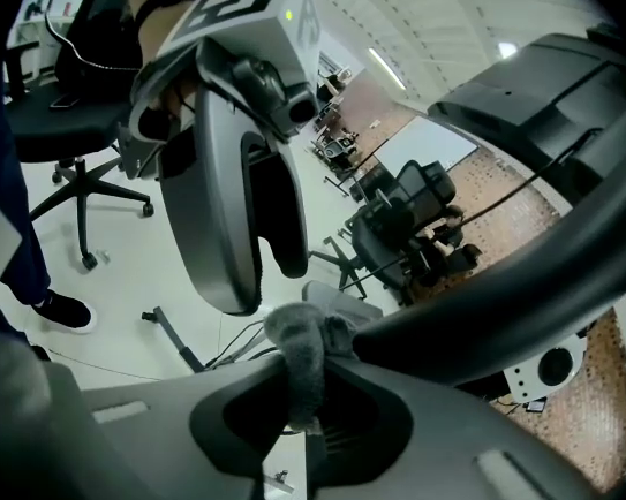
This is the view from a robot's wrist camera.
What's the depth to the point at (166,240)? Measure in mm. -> 700
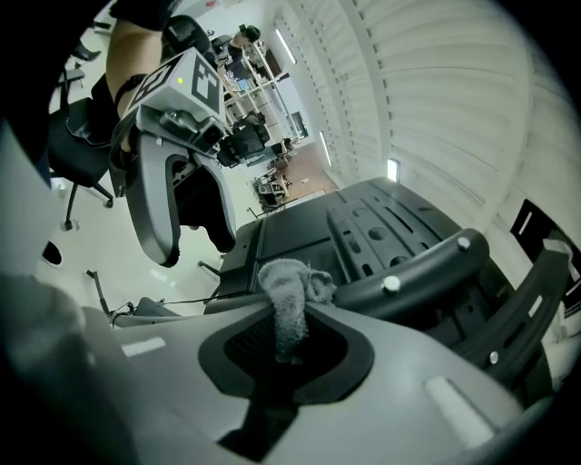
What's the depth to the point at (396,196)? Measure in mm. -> 369
